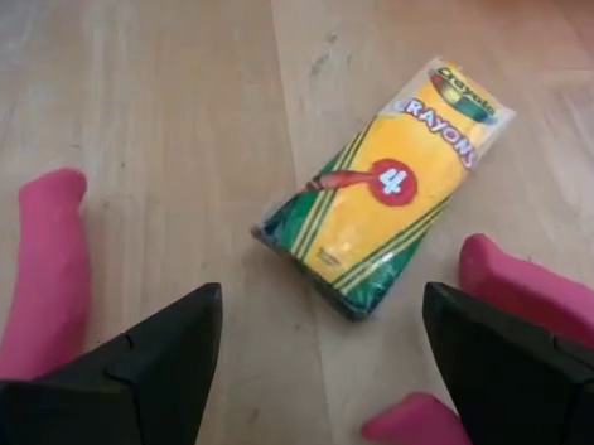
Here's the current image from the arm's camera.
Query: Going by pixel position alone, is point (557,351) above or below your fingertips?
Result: below
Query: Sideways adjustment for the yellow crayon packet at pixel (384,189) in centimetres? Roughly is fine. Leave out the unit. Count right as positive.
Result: 2
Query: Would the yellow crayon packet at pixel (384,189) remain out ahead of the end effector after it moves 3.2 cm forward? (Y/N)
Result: N
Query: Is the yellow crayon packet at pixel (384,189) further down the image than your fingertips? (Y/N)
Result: N
